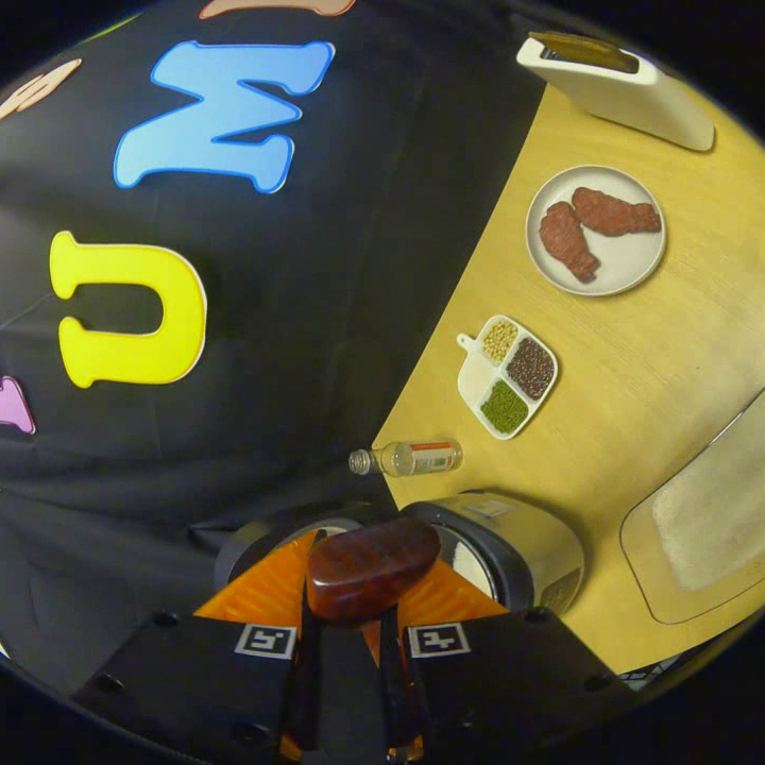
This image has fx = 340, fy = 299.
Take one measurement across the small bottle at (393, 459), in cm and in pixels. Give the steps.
Actual size ≈ 19.2 cm
Edge pixels: (347, 464), (462, 454)
Size in the image = √((462 − 347)² + (464 − 454)²) = 115 px
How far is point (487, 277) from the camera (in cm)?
52.0
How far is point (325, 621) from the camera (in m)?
0.08
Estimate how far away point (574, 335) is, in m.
0.37
